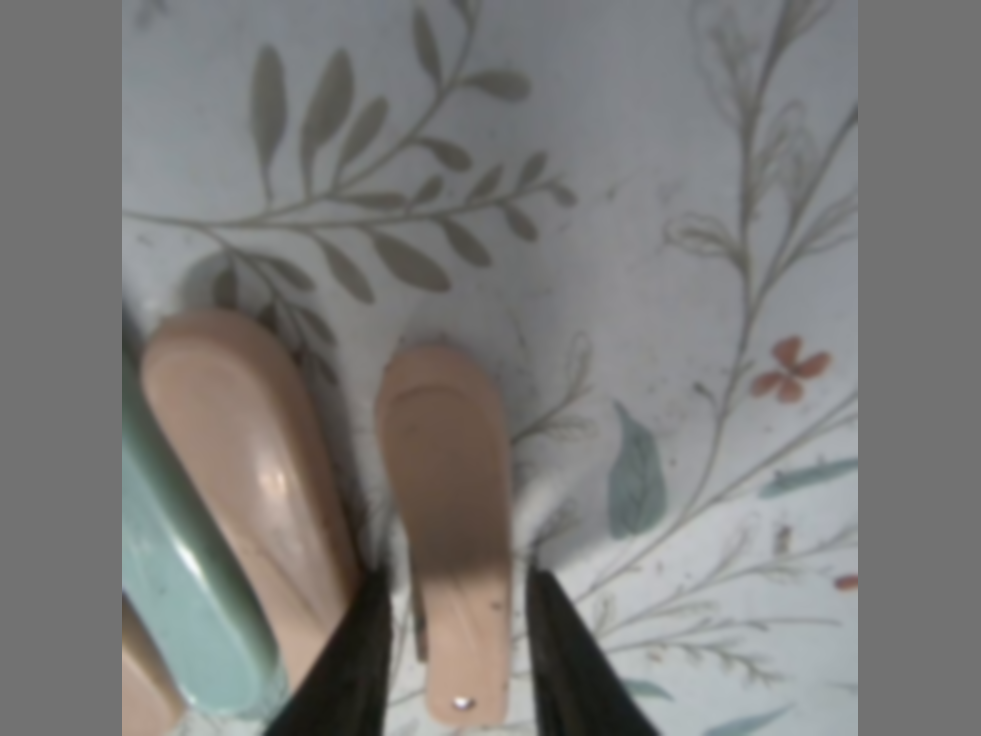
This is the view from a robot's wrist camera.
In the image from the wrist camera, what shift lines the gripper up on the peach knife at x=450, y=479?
left: 0.1 in / up: 1.5 in

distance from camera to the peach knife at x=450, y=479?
2.8 in

